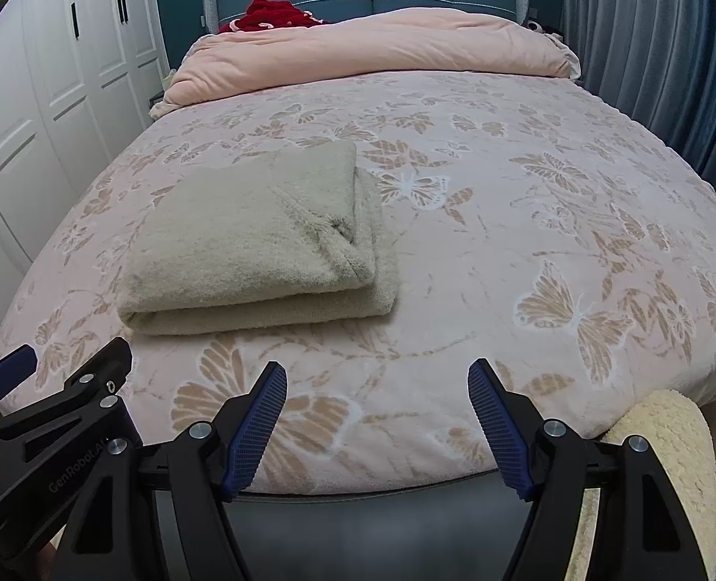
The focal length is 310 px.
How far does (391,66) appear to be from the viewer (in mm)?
888

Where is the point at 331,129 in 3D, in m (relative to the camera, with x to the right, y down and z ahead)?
(-0.055, -0.309, 0.548)

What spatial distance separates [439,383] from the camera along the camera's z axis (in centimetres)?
22.5

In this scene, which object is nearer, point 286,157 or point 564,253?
point 564,253

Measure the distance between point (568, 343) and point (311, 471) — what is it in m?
0.239

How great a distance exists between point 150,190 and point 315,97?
0.492m

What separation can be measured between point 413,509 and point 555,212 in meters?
0.381

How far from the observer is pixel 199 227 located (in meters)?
0.259

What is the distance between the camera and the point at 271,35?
92.6 centimetres

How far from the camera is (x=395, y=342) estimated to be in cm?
24.9

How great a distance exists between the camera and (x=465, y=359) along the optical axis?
0.235 meters

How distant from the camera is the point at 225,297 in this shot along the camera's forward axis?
0.760ft

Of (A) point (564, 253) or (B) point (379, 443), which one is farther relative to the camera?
(A) point (564, 253)

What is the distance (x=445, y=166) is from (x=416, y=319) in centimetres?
27.9

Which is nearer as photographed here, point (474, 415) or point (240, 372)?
point (474, 415)

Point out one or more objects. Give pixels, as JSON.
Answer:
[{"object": "cream fluffy rug", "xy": [666, 459]}]

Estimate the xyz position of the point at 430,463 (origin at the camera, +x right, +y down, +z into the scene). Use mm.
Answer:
(51, 127, 201)

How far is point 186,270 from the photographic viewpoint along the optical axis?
232 mm
